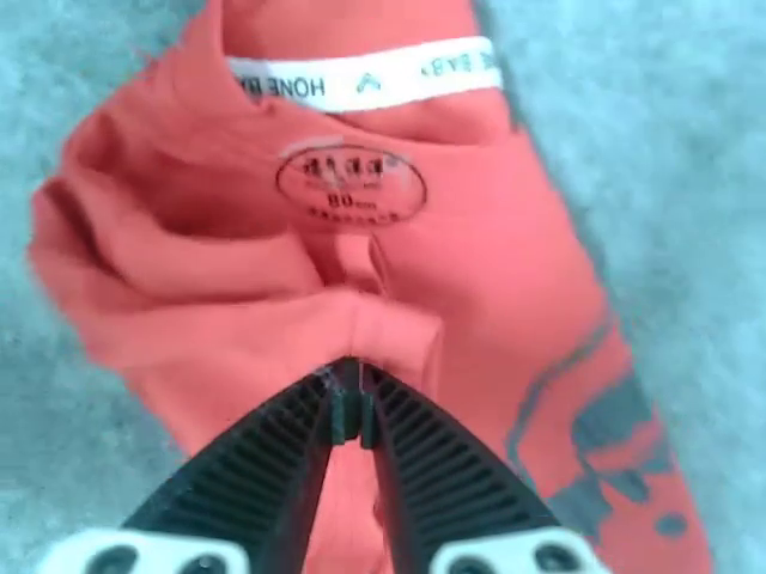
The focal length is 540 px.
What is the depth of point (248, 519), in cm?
8.3
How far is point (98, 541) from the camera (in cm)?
7.2
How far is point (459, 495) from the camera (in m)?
0.089
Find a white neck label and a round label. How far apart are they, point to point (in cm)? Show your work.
White neck label: at (389, 78), depth ≈ 11.3 cm
Round label: at (341, 184), depth ≈ 11.8 cm
Gap across the image ≈ 2.4 cm
Depth gap = 11.8 - 11.3 = 0.5 cm
Total distance = sqrt(gap across the image^2 + depth gap^2) = sqrt(2.4^2 + 0.5^2) = 2.5 cm
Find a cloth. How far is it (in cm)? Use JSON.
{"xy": [137, 220], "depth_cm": 11.9}
